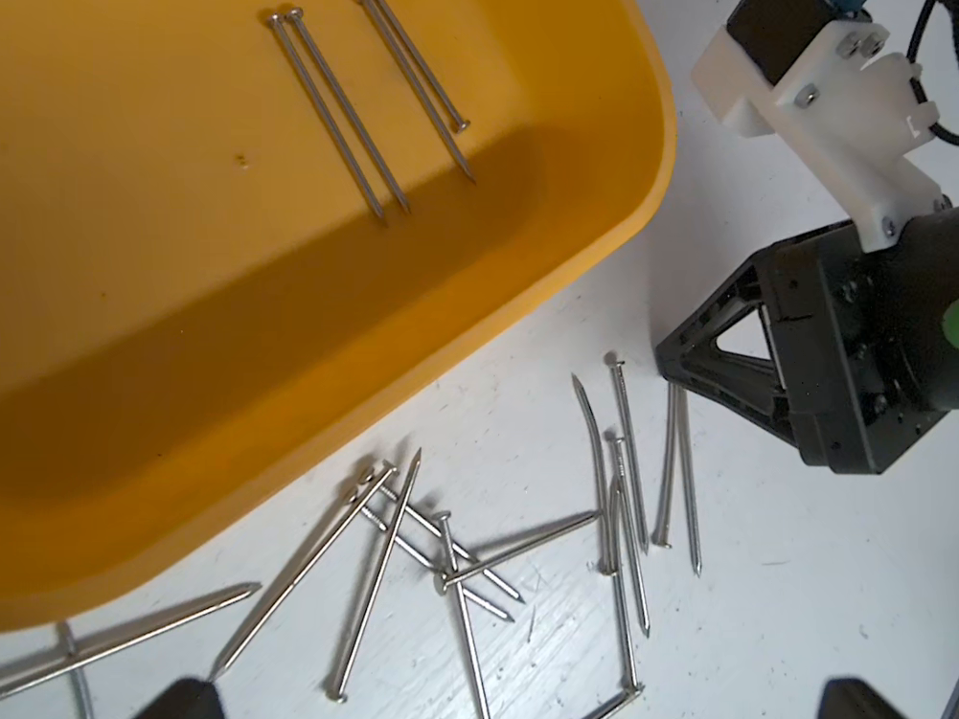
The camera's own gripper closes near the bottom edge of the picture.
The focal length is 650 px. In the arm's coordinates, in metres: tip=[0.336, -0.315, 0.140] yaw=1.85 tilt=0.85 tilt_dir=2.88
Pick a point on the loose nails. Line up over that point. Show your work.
Loose nails: at (375, 577)
Spot straight below the gripper: (326, 600)
Error right in the image ~ 0.014 m
Error up in the image ~ 0.005 m
Image right, in the arm's axes = (cos(yaw), sin(yaw)) = (cos(1.85), sin(1.85)) = (-0.276, 0.961)
Image up, in the arm's axes = (-sin(yaw), cos(yaw)) = (-0.961, -0.276)
Move = error right * image right + error up * image up = 0.014 * (-0.276, 0.961) + 0.005 * (-0.961, -0.276) = (-0.009, 0.012) m
Target = tip + move = (0.336, -0.315) + (-0.009, 0.012) = (0.327, -0.303) m
Distance to move = sqrt((-0.009)**2 + 0.012**2) = 0.015 m
Lined up to begin with (within 0.02 m)? 0.015 < 0.02, so yes
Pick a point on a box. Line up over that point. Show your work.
Box: at (63, 179)
Spot straight below the gripper: (326, 600)
Error right in the image ~ -0.082 m
Error up in the image ~ 0.111 m
Image right, in the arm's axes = (cos(yaw), sin(yaw)) = (cos(1.85), sin(1.85)) = (-0.276, 0.961)
Image up, in the arm's axes = (-sin(yaw), cos(yaw)) = (-0.961, -0.276)
Move = error right * image right + error up * image up = -0.082 * (-0.276, 0.961) + 0.111 * (-0.961, -0.276) = (-0.084, -0.109) m
Target = tip + move = (0.336, -0.315) + (-0.084, -0.109) = (0.252, -0.424) m
Distance to move = sqrt((-0.084)**2 + (-0.109)**2) = 0.138 m
Lined up to begin with (within 0.02 m)? 0.138 >= 0.02, so no
